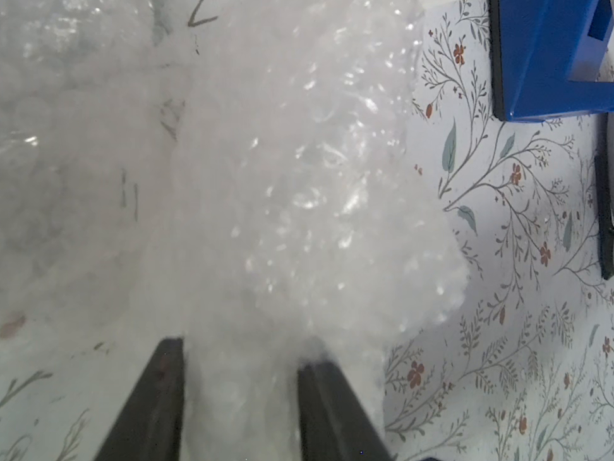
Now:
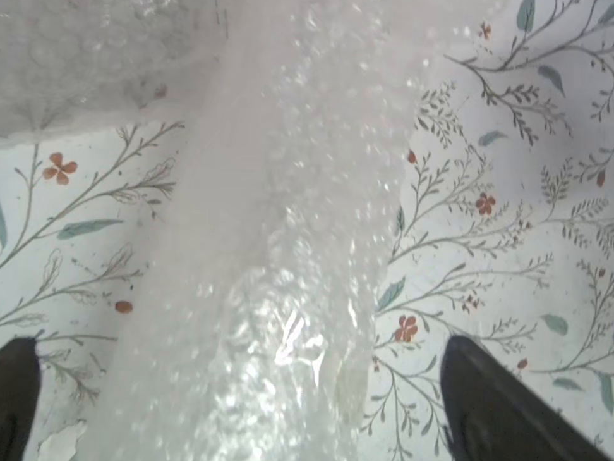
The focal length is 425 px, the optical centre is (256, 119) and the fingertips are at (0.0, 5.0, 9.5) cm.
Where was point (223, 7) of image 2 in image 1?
[133, 180]
